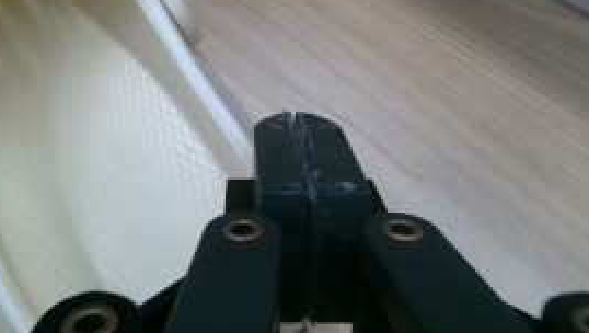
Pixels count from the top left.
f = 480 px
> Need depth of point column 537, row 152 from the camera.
167 mm.
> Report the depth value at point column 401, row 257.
70 mm.
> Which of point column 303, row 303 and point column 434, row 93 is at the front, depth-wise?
Point column 303, row 303.
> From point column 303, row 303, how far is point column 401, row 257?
22 mm.
